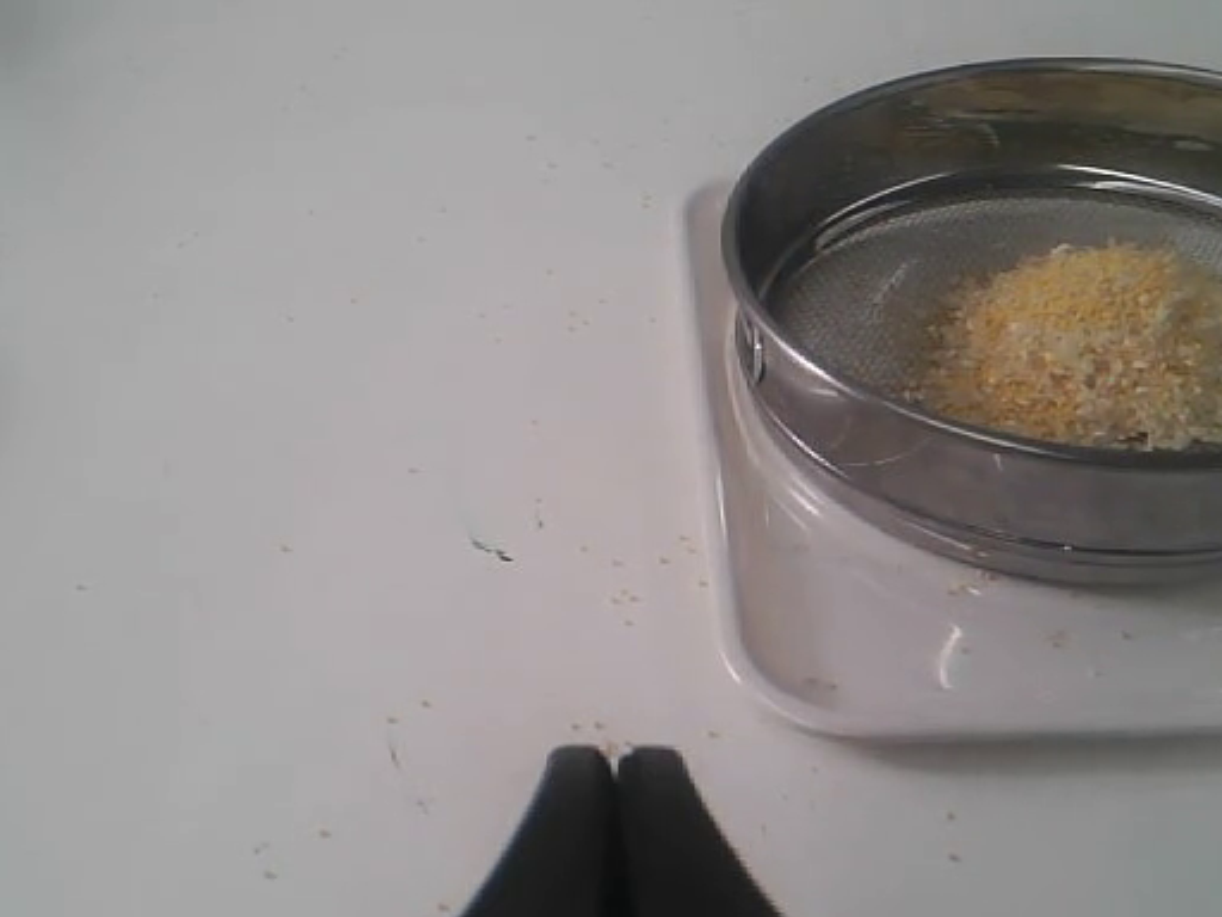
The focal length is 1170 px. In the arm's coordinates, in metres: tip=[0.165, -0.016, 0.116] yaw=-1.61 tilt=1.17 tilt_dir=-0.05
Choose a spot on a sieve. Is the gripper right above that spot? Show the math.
Sieve: at (946, 177)
Spot straight below the gripper: below the image
Error right in the image ≈ 0.126 m
Error up in the image ≈ 0.329 m
Image right, in the arm's axes = (cos(yaw), sin(yaw)) = (cos(-1.61), sin(-1.61)) = (-0.039, -0.999)
Image up, in the arm's axes = (-sin(yaw), cos(yaw)) = (0.999, -0.039)
Move = error right * image right + error up * image up = 0.126 * (-0.039, -0.999) + 0.329 * (0.999, -0.039) = (0.324, -0.139) m
New position = tip + move = (0.165, -0.016) + (0.324, -0.139) = (0.489, -0.155) m
Distance to move = sqrt(0.324^2 + (-0.139)^2) = 0.353 m
Lined up (within 0.02 m)? 0.353 >= 0.02, so no
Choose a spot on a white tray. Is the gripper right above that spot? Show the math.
White tray: at (862, 634)
Spot straight below the gripper: below the image
Error right in the image ≈ 0.068 m
Error up in the image ≈ 0.132 m
Image right, in the arm's axes = (cos(yaw), sin(yaw)) = (cos(-1.61), sin(-1.61)) = (-0.039, -0.999)
Image up, in the arm's axes = (-sin(yaw), cos(yaw)) = (0.999, -0.039)
Move = error right * image right + error up * image up = 0.068 * (-0.039, -0.999) + 0.132 * (0.999, -0.039) = (0.129, -0.073) m
New position = tip + move = (0.165, -0.016) + (0.129, -0.073) = (0.294, -0.089) m
Distance to move = sqrt(0.129^2 + (-0.073)^2) = 0.148 m
Lined up (within 0.02 m)? 0.148 >= 0.02, so no
